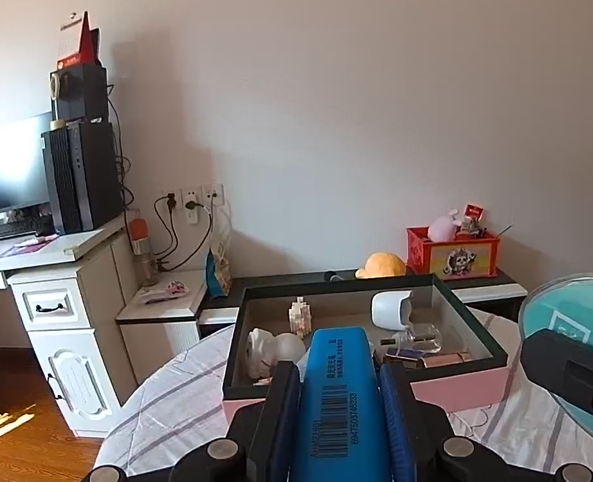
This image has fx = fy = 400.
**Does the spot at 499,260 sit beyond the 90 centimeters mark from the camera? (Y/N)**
Y

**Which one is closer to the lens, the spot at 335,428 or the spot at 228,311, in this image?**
The spot at 335,428

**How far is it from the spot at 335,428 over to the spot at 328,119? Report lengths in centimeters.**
150 centimeters

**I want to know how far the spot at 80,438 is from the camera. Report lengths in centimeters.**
124 centimeters

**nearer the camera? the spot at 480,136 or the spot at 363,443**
The spot at 363,443

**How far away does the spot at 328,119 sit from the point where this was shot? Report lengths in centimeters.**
150 centimeters

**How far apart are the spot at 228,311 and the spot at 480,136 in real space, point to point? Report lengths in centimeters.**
124 centimeters

